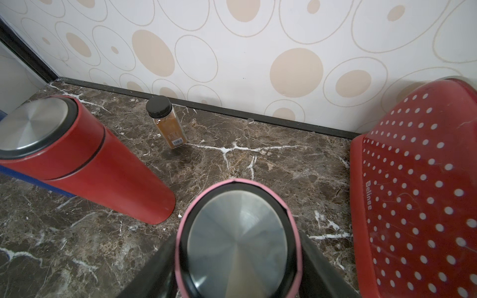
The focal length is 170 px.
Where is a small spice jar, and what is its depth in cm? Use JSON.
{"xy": [159, 109], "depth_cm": 29.4}
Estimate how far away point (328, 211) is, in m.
0.30
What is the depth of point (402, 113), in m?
0.24
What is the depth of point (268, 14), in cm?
27.8
